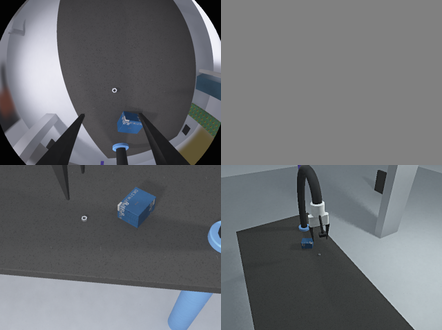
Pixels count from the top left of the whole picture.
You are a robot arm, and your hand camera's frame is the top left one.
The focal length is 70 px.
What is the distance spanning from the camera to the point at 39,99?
0.922m

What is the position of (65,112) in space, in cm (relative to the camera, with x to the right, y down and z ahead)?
(-71.9, 48.6, 95.8)

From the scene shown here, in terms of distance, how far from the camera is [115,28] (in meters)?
0.176

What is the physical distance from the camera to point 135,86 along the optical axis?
217 millimetres

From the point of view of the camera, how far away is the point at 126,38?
18.3 centimetres

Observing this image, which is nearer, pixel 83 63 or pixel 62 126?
pixel 83 63

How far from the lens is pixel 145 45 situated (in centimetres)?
18.7

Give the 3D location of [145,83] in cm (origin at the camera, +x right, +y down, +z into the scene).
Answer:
(11.2, 0.3, 21.4)

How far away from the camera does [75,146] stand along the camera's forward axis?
49.17 inches

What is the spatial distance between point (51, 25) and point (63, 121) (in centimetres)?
164.6

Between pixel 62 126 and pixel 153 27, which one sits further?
pixel 62 126

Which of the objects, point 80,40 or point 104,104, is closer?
point 80,40

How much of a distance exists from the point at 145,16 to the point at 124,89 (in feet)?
0.886

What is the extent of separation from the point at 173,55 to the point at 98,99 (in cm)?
32.0

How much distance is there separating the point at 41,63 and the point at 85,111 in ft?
3.942

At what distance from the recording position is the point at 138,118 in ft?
0.698

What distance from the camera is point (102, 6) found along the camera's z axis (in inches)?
5.98
